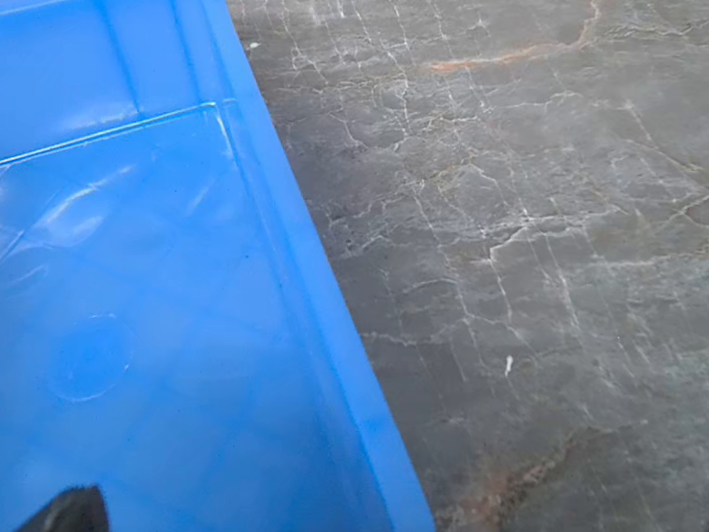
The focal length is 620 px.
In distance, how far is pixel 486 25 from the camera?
27.9 centimetres

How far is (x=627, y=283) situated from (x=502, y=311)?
0.149 feet

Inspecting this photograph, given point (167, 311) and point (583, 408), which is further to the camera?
point (167, 311)

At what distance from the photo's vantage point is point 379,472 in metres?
0.121

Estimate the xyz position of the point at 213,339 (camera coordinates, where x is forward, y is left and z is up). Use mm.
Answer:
(201, 42, -19)

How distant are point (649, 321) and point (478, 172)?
0.079 m

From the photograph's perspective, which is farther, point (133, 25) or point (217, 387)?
point (133, 25)

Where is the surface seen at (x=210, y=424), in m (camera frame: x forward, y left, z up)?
(0.188, 0.039, -0.040)

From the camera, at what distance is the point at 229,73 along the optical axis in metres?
0.180

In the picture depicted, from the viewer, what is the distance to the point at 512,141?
241 mm

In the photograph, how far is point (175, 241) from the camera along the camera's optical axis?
0.721 feet

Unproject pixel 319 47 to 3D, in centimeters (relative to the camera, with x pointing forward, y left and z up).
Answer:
(27.4, 1.6, 9.5)

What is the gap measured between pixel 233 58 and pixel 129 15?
5.4 centimetres

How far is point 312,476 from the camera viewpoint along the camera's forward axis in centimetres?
17.9

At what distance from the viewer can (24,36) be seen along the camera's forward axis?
0.675ft

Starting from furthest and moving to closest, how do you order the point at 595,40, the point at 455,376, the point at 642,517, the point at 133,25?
1. the point at 595,40
2. the point at 133,25
3. the point at 455,376
4. the point at 642,517

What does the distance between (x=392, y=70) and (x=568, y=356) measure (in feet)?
0.454

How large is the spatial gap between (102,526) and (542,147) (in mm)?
193

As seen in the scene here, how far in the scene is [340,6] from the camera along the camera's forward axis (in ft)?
0.951

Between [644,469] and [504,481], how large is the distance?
4.0 centimetres

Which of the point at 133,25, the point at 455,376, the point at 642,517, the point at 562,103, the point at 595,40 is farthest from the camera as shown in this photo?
the point at 595,40

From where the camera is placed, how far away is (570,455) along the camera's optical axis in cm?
17.9

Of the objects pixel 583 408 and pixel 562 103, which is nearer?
pixel 583 408
